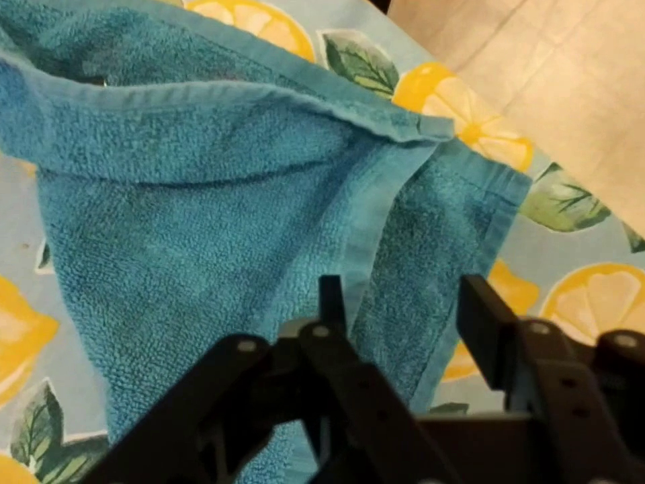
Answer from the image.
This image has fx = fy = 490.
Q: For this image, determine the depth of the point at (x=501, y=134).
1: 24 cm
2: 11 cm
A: 1: 24 cm
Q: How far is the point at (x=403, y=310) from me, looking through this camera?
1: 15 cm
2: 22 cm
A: 2: 22 cm
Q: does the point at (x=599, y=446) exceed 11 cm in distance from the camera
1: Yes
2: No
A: 2: No
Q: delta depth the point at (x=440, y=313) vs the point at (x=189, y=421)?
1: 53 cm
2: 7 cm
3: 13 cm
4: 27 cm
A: 3: 13 cm
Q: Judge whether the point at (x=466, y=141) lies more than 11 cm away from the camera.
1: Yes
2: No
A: 1: Yes
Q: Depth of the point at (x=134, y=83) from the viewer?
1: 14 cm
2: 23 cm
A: 2: 23 cm
